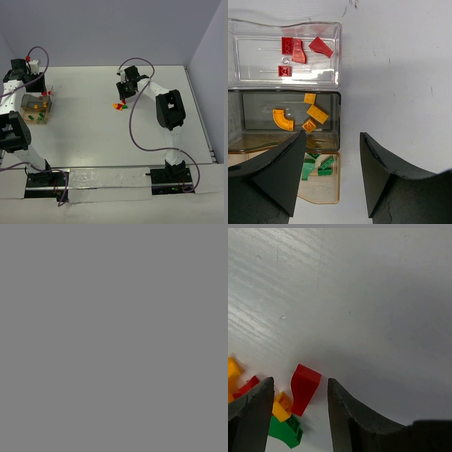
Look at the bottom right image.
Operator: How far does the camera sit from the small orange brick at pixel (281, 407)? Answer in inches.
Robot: 6.5
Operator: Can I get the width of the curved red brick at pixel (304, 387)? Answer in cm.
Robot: 1.7
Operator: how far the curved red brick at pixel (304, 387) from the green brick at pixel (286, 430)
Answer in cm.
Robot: 4.1
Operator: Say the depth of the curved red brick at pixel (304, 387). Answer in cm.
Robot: 15.7
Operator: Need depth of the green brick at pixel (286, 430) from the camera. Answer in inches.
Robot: 6.7
